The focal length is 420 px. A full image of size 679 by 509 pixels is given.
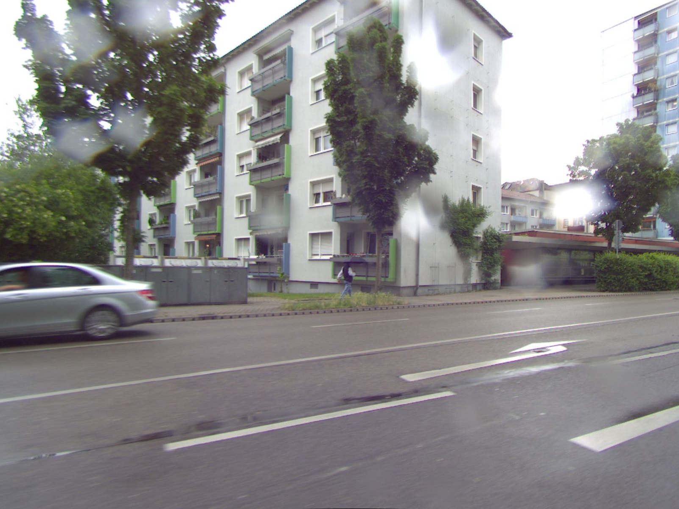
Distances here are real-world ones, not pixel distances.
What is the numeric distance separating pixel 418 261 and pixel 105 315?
14242mm

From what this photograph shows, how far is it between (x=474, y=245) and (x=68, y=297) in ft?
67.5

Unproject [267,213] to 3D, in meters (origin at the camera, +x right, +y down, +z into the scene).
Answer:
(-4.30, -2.34, 25.17)

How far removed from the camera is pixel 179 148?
38.3ft

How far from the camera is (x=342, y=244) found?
21.6 metres

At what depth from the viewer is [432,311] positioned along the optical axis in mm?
12143

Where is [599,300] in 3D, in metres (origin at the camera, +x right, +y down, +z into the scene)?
(10.34, 1.74, 16.21)

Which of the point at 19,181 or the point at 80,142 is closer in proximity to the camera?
the point at 80,142

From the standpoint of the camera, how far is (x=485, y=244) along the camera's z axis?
23893 mm

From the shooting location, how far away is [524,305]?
14201mm

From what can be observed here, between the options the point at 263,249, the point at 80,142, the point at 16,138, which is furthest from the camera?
the point at 16,138

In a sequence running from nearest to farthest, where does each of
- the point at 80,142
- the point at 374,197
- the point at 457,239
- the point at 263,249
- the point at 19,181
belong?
the point at 80,142 < the point at 374,197 < the point at 19,181 < the point at 457,239 < the point at 263,249

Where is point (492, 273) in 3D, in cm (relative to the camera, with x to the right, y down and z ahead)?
(938, 111, 2517)

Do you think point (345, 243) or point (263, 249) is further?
point (263, 249)

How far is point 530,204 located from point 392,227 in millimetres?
62148

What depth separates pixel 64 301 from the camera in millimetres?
7614

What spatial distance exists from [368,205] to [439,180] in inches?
270

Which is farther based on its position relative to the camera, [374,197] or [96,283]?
[374,197]

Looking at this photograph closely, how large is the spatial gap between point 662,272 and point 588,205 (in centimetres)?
613

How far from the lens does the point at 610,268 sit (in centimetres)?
2404

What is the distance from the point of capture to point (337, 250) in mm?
21394

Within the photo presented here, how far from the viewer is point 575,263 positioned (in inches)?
1183

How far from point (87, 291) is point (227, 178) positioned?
74.5 feet
